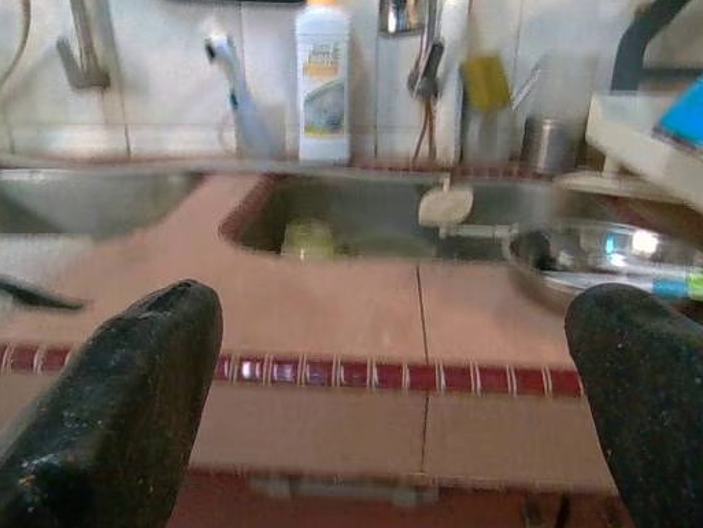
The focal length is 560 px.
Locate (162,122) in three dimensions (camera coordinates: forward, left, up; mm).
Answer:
(834, 288, 215)

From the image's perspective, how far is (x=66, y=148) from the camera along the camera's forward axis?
85.5 cm

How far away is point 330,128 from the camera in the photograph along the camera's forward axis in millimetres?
745

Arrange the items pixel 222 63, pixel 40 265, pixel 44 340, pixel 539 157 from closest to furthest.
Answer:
pixel 44 340, pixel 40 265, pixel 222 63, pixel 539 157

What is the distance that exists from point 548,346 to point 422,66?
19.31 inches

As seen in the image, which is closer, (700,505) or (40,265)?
(700,505)

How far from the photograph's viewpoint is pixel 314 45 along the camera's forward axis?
2.315ft

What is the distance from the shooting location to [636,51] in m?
0.70

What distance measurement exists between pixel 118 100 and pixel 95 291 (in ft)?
1.73

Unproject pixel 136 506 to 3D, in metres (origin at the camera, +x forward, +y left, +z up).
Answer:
(0.064, 0.026, -0.029)

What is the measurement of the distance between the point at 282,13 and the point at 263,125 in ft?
0.58

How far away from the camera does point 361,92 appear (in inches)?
31.23

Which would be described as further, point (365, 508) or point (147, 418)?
point (365, 508)

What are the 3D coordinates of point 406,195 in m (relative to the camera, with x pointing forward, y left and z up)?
(0.750, -0.074, 0.093)

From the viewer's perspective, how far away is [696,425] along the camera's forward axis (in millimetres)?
66

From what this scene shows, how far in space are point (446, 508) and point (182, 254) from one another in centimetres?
29.7

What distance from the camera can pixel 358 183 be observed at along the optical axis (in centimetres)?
74.1

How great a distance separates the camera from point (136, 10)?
77.4 cm

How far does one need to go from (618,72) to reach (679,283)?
488 mm

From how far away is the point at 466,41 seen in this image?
2.331ft

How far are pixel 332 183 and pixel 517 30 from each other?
324 millimetres

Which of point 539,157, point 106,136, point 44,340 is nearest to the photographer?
point 44,340

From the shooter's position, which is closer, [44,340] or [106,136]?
[44,340]
